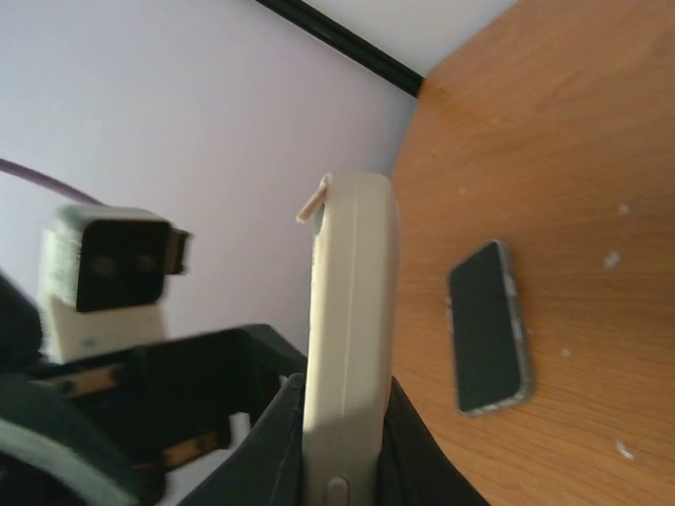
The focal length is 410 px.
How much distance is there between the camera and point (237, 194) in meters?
0.687

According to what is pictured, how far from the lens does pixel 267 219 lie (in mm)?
704

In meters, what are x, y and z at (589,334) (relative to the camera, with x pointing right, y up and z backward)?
(0.168, -0.056, -0.273)

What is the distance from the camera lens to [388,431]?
6.8cm

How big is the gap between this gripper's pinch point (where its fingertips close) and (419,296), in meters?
0.391

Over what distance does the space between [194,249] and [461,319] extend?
1.464 feet

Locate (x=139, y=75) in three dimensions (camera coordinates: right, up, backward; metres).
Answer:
(-0.308, 0.274, -0.638)

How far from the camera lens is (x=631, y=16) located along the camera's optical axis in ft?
1.158

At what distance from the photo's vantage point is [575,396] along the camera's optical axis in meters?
0.265

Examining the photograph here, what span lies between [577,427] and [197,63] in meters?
0.699

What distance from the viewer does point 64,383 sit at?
16.1cm

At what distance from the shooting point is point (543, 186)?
366 millimetres

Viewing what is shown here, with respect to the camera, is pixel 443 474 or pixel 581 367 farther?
pixel 581 367

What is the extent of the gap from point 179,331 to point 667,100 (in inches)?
25.30

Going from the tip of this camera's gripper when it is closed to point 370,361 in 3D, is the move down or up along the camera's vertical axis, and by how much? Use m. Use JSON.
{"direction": "up", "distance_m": 0.016}

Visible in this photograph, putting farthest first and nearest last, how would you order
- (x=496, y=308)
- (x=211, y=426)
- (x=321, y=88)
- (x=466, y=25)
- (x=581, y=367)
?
(x=321, y=88) → (x=466, y=25) → (x=496, y=308) → (x=581, y=367) → (x=211, y=426)

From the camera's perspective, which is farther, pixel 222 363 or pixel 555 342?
pixel 555 342

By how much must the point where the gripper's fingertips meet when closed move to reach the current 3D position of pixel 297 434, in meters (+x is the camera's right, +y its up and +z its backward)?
(-0.008, 0.001, 0.024)

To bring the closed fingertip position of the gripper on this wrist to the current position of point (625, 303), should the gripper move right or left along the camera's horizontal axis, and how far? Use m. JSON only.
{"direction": "right", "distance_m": 0.182}

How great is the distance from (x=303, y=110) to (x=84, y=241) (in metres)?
0.624

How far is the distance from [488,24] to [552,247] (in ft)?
1.397

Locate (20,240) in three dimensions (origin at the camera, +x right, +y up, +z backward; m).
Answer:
(-0.444, 0.014, -0.573)

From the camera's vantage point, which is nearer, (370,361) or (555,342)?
(370,361)

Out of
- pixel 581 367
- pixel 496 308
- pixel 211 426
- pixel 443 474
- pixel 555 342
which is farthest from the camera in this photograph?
pixel 496 308

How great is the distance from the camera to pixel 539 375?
29.4 centimetres

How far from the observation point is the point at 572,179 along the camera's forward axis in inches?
13.35

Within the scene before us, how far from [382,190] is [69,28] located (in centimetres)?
74.5
